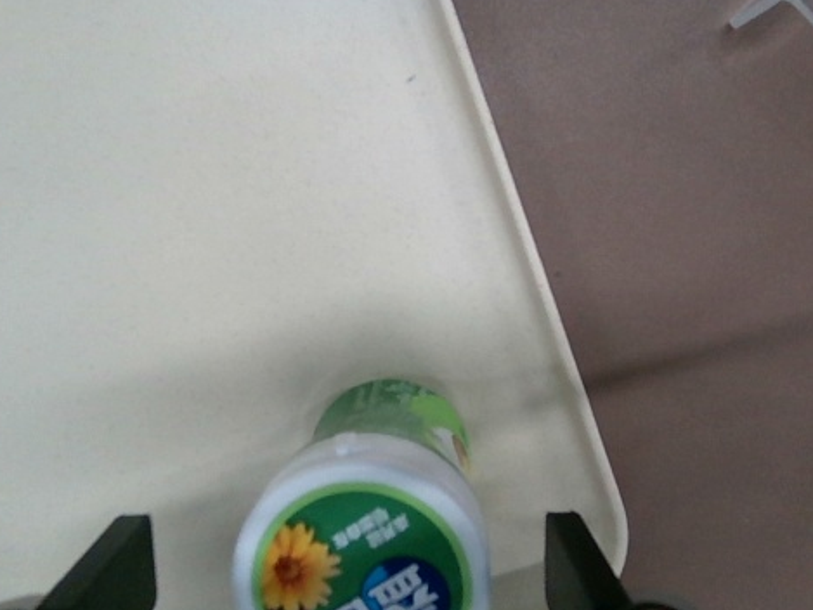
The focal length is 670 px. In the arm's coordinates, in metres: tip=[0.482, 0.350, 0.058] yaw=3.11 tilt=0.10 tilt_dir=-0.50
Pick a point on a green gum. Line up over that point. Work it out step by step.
Green gum: at (364, 557)
Where the gripper would land: (355, 519)
Gap right in the picture ~ 0.004 m
Gap up in the picture ~ -0.002 m
Picture right, in the arm's axes = (cos(yaw), sin(yaw)) = (cos(3.11), sin(3.11)) = (-1.000, 0.032)
Picture up, in the arm's axes = (-sin(yaw), cos(yaw)) = (-0.032, -1.000)
Move = gap right * picture right + gap up * picture up = 0.004 * (-1.000, 0.032) + (-0.002) * (-0.032, -1.000) = (-0.004, 0.002) m
New position = tip + move = (0.482, 0.350) + (-0.004, 0.002) = (0.478, 0.352) m
Distance to move = sqrt((-0.004)**2 + 0.002**2) = 0.004 m
Already lined up (within 0.02 m)? 0.004 < 0.02, so yes
